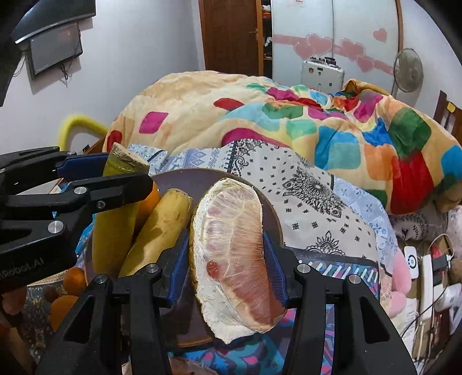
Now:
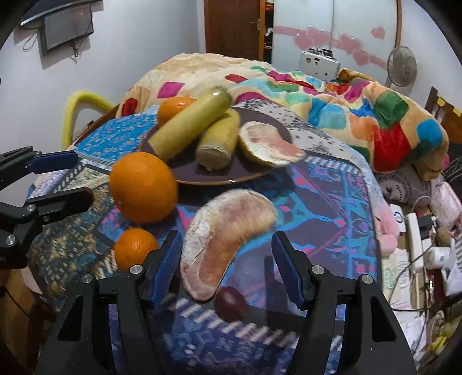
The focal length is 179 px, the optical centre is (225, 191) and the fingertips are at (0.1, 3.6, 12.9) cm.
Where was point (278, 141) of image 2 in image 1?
[253, 277]
